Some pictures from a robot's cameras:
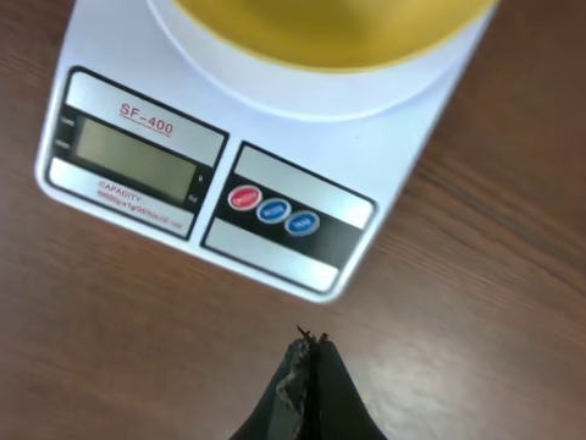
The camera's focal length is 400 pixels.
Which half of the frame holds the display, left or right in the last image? left
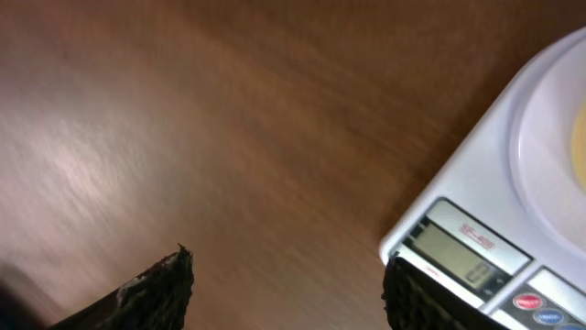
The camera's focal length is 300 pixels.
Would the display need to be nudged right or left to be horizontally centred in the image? left
